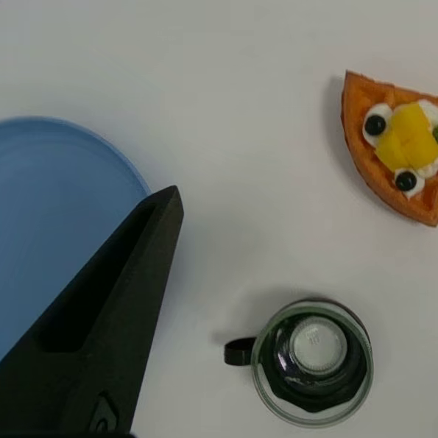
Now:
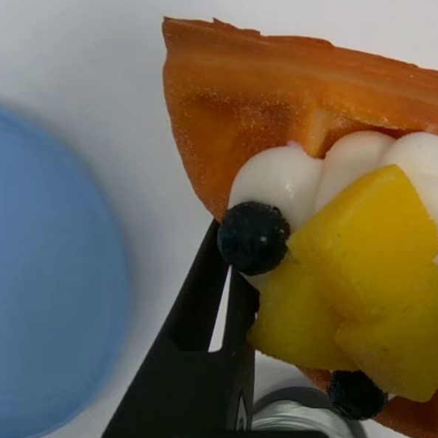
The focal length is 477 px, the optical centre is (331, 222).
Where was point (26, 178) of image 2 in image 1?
[86, 185]
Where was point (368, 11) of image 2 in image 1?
[320, 34]
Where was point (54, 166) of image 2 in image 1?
[107, 172]
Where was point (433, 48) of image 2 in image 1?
[367, 51]
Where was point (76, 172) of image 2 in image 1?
[126, 172]
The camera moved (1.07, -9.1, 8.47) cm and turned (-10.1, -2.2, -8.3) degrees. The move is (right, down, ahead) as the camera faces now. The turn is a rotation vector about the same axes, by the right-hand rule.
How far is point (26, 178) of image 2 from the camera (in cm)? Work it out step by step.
Match in image 1: (86, 185)
Lens distortion: small
With the camera's turn undone = (86, 185) rotated by (10.1, 2.2, 8.3) degrees = (114, 65)
Disparity in y = 65 - 178 = -113 px
Pixels from centre = 65 - 222 = -157 px
Depth = (focal length * move down - pixels from centre * move ahead) / disparity = (477 * (-9.1) - (-157) * 8.47) / (-113) = (-4340.7 - (-1329.79)) / (-113) = -3010.91 / (-113) = 26.6 cm
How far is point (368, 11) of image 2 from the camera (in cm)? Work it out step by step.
Match in image 1: (320, 34)
Lens distortion: small
With the camera's turn undone = (320, 34) rotated by (10.1, 2.2, 8.3) degrees = (374, -70)
Disparity in y = -70 - 11 = -81 px
Pixels from centre = -70 - 222 = -292 px
Depth = (focal length * move down - pixels from centre * move ahead) / disparity = (477 * (-9.1) - (-292) * 8.47) / (-81) = (-4340.7 - (-2473.24)) / (-81) = -1867.46 / (-81) = 23.1 cm
